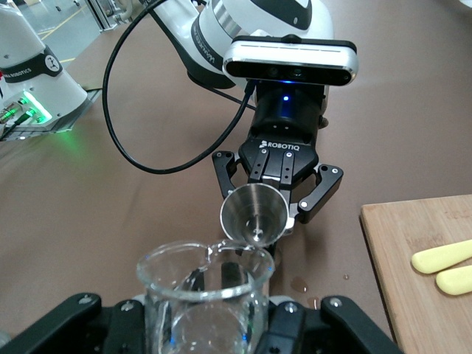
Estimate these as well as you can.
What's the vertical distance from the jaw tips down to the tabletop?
~16.8 cm
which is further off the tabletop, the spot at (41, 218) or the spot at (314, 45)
the spot at (314, 45)
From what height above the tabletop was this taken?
~32.2 cm
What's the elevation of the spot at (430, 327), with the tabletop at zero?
~1.8 cm
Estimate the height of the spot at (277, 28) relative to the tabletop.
~21.9 cm
